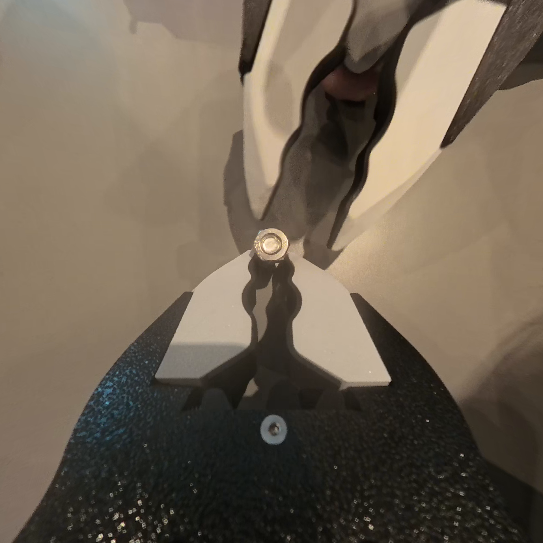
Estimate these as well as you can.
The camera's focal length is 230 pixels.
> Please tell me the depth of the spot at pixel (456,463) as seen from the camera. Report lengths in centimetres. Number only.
4.8
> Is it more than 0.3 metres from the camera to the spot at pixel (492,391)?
no
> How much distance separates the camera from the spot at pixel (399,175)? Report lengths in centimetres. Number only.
9.1
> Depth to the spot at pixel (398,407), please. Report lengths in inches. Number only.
2.3
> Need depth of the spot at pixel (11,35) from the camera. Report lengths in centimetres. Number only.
17.6
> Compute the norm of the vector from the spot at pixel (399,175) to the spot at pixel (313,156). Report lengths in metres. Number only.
0.083
